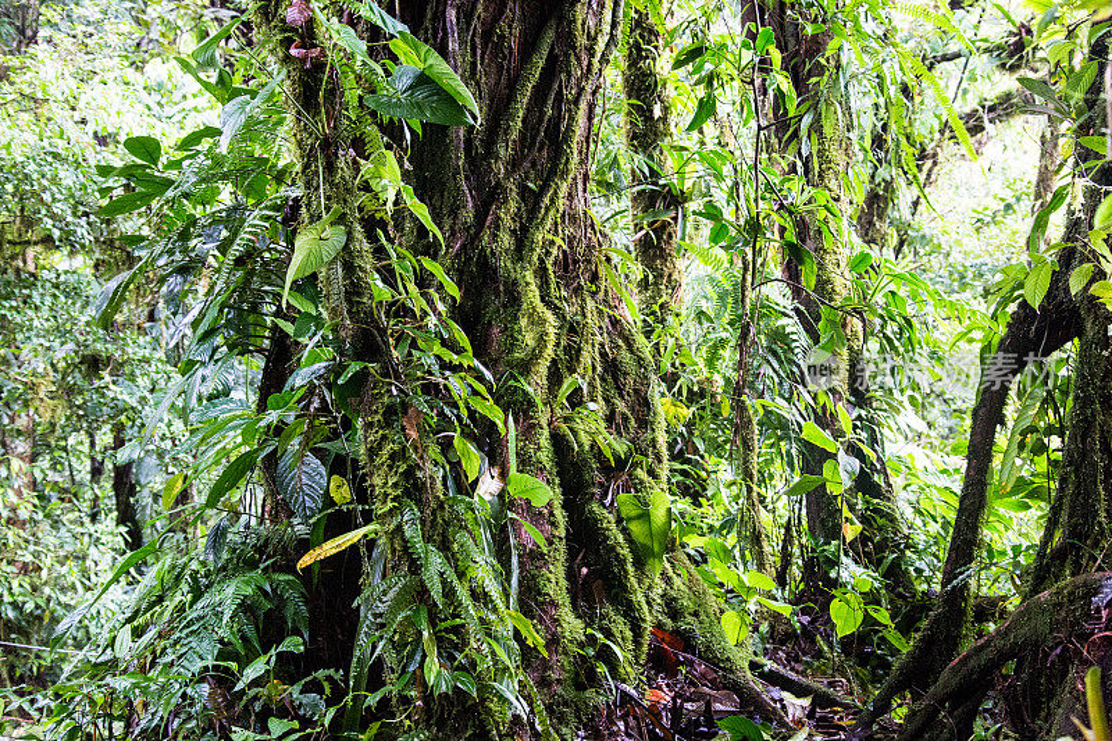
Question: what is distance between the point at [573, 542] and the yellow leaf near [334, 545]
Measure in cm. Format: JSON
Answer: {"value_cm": 88}

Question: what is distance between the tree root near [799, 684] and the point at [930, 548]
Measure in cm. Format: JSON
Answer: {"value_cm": 129}

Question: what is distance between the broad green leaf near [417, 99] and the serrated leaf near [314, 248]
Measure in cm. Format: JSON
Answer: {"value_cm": 42}

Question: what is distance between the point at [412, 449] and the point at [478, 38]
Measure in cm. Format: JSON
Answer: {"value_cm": 121}

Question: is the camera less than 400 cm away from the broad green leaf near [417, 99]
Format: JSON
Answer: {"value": true}

